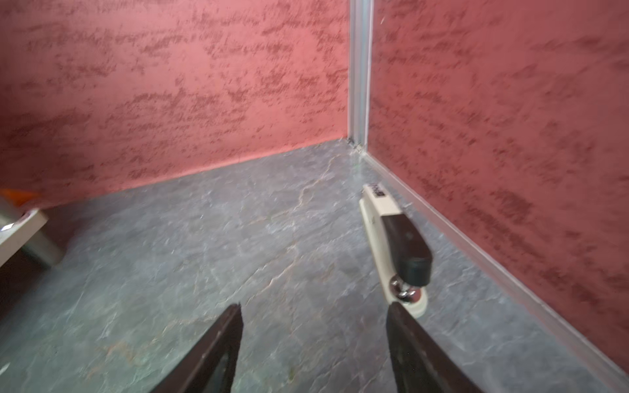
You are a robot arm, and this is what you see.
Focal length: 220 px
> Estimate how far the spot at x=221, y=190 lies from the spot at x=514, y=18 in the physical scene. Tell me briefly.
I'd say 41.2 cm.
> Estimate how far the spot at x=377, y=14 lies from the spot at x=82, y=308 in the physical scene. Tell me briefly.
I'd say 55.8 cm.
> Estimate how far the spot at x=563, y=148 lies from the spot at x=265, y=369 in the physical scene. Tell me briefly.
I'd say 30.8 cm.
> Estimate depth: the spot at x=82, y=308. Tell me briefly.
23.2 cm.
